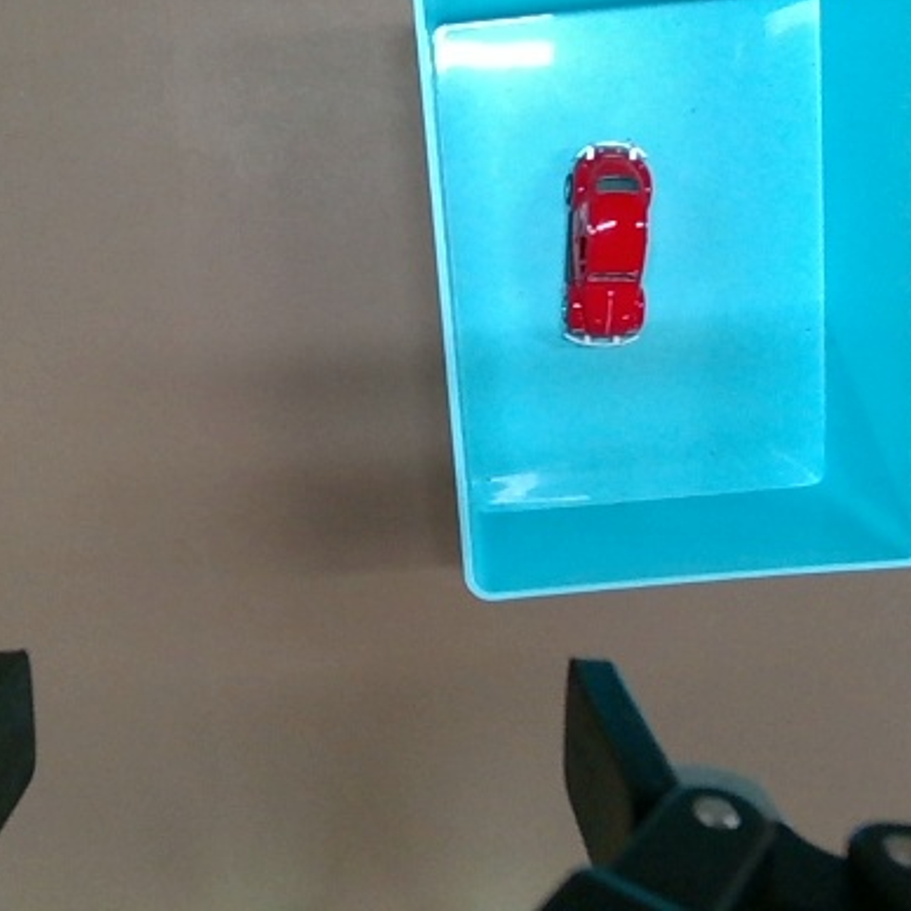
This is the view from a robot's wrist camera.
Give me the width of the red beetle toy near <606, 243>, please.
Answer: about 44 mm
How far is it from the red beetle toy near <606, 243> over to the blue box near <682, 550>?
Answer: about 175 mm
The red beetle toy near <606, 243>: how long?
Answer: about 113 mm
What's the range from the camera to the red beetle toy near <606, 243>?
Answer: about 502 mm
